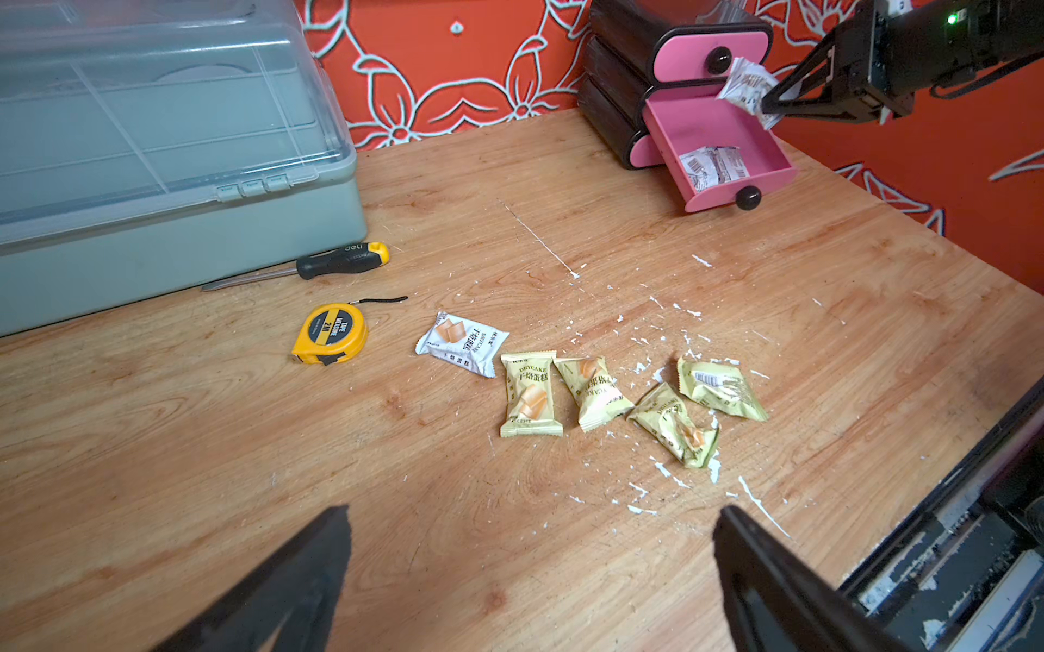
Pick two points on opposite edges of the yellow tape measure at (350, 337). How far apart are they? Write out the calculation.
Actual size ≈ 5.4 cm
Opposite edges: (346, 303), (353, 356)
Apparent size = √((353 − 346)² + (356 − 303)²) = 53 px
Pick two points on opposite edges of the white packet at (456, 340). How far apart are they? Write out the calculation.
Actual size ≈ 7.3 cm
Opposite edges: (427, 331), (495, 354)
Apparent size = √((495 − 427)² + (354 − 331)²) = 72 px
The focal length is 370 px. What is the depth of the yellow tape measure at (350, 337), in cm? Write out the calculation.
Depth = focal length × actual size / apparent size = 370 × 5.4 / 53 = 37.7 cm
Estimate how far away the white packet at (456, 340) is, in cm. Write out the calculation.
Depth = focal length × actual size / apparent size = 370 × 7.3 / 72 = 37.5 cm
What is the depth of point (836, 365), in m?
0.384
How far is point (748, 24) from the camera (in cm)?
47.9
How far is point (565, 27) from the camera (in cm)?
63.2
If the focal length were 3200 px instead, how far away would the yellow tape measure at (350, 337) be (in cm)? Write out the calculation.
Depth = focal length × actual size / apparent size = 3200 × 5.4 / 53 = 326.0 cm
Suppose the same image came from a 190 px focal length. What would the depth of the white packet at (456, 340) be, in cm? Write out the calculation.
Depth = focal length × actual size / apparent size = 190 × 7.3 / 72 = 19.3 cm
